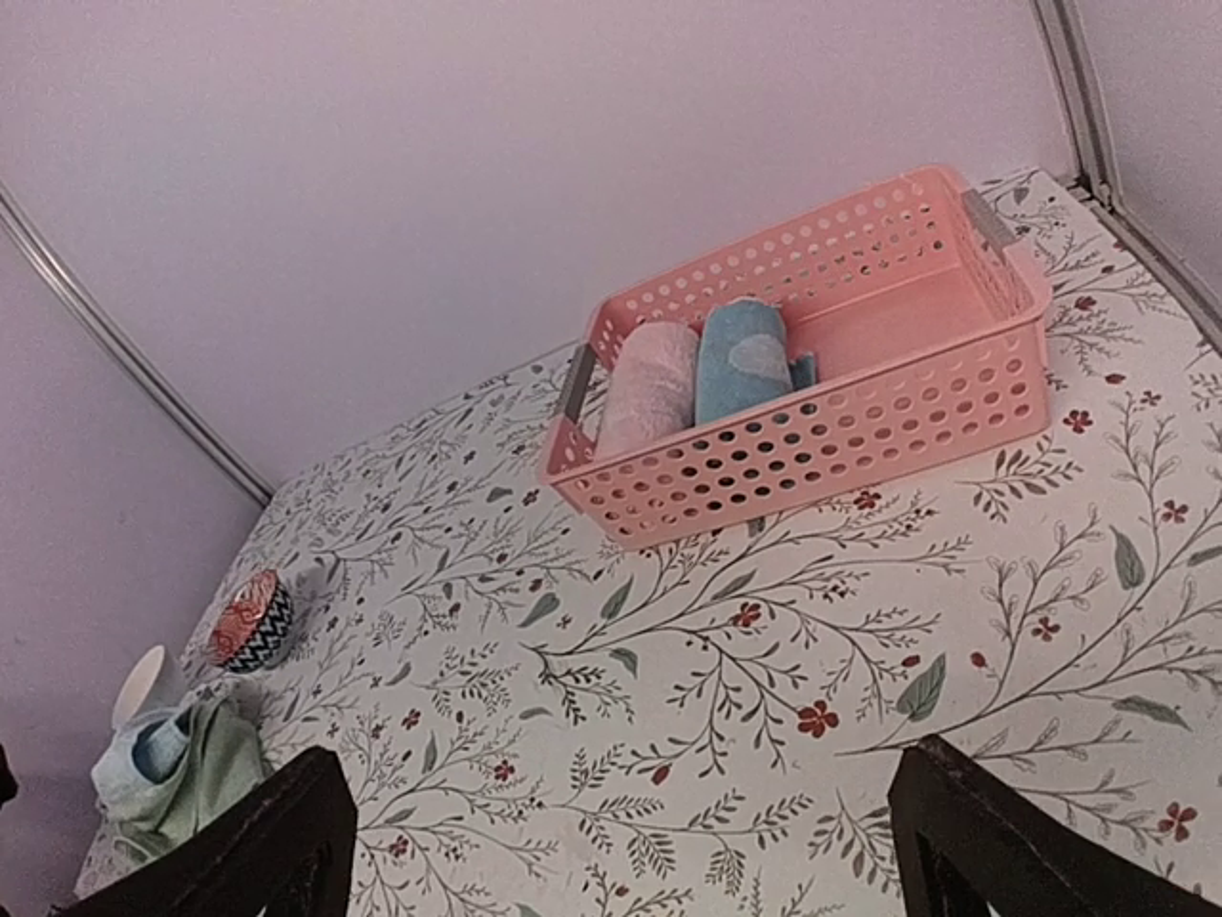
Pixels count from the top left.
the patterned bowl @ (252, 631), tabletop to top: 58 mm.
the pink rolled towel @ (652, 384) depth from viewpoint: 422 mm.
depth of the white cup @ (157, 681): 560 mm.
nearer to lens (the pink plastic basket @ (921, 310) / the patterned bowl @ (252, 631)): The pink plastic basket.
